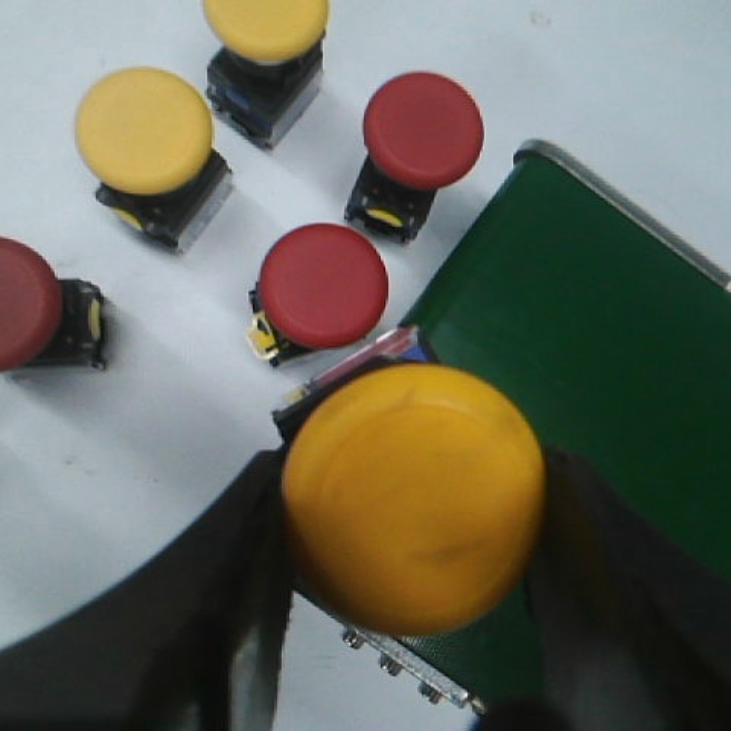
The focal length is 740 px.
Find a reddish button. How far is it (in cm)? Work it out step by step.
Location: (325, 274)
Opposite edges: (258, 286), (387, 286)
Size in the image = 387 - 258 = 129 px
Real size ≈ 3.8 cm
Distance from the camera = focal length * real size / size in the image = 740 * 3.8 / 129 = 21.8 cm
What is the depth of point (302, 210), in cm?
29.8
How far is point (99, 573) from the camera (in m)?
0.27
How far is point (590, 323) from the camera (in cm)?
23.8
